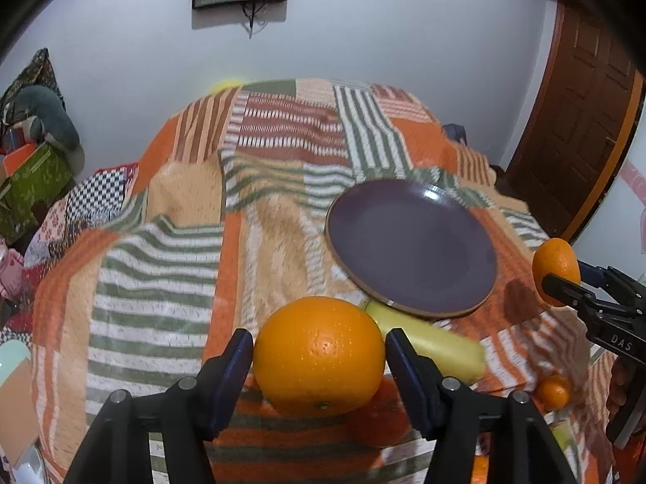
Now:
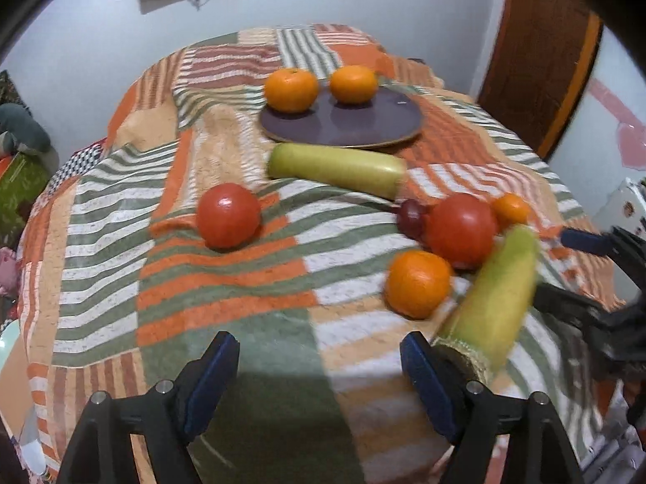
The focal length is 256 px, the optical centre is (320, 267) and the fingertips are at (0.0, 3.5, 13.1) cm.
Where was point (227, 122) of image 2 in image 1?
[288, 227]
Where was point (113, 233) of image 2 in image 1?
[151, 360]
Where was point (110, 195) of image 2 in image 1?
[143, 302]
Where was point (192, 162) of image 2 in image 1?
[245, 277]
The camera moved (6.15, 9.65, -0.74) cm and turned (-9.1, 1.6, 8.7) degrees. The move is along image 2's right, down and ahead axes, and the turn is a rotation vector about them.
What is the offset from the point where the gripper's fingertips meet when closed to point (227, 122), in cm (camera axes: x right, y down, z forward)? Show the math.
Same point in image 1: (288, 227)
Lens distortion: too large to triangulate
Depth ≈ 24.9 cm
Right of the camera ≈ -10.9 cm
Down from the camera ≈ -17.0 cm
From the fingertips = (right, down, depth) − fingertips = (-10.9, -17.0, 24.9) − (0.0, 3.5, 13.1) = (-10.9, -20.5, 11.8) cm
Between the fingers? no
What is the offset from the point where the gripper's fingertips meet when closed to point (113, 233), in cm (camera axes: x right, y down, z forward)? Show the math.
Same point in image 1: (151, 360)
Lens distortion: too large to triangulate
Depth ≈ 17.4 cm
Right of the camera ≈ -18.9 cm
Down from the camera ≈ -3.1 cm
From the fingertips = (right, down, depth) − fingertips = (-18.9, -3.1, 17.4) − (0.0, 3.5, 13.1) = (-18.9, -6.6, 4.3) cm
Between the fingers? no
